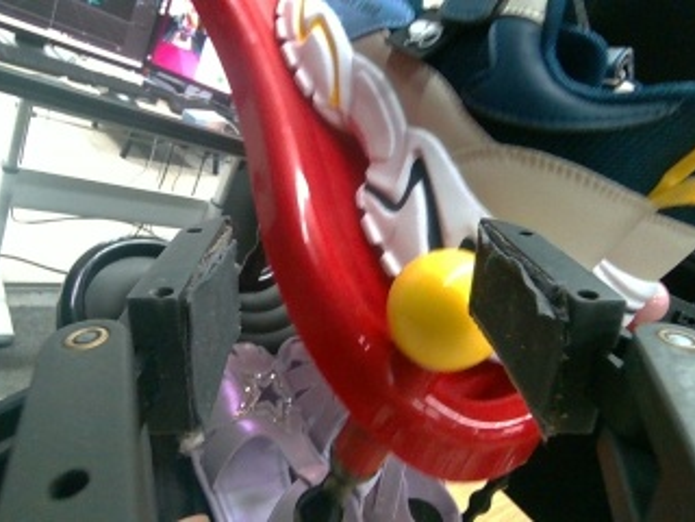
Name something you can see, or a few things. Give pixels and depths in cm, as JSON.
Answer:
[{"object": "yellow ball", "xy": [435, 312], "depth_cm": 11.9}]

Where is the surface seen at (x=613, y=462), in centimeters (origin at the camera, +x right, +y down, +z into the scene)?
(3.7, 2.8, 6.8)

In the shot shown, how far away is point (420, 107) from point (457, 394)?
9.9 cm

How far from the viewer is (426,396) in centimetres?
13.2

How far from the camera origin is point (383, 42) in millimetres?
180

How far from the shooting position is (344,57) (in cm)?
19.1

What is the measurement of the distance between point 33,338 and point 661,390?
65.48 inches

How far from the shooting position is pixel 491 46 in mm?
152

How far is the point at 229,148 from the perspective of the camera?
110.3 cm

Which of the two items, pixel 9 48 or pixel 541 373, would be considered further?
pixel 9 48

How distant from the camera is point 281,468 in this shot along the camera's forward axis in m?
0.27

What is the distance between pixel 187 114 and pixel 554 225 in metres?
1.48

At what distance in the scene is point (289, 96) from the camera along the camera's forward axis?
7.26 inches

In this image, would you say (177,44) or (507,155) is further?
(177,44)

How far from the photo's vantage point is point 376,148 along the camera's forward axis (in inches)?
7.11

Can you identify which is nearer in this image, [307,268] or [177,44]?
[307,268]

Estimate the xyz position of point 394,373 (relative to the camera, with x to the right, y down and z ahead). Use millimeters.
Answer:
(13, 30, 129)
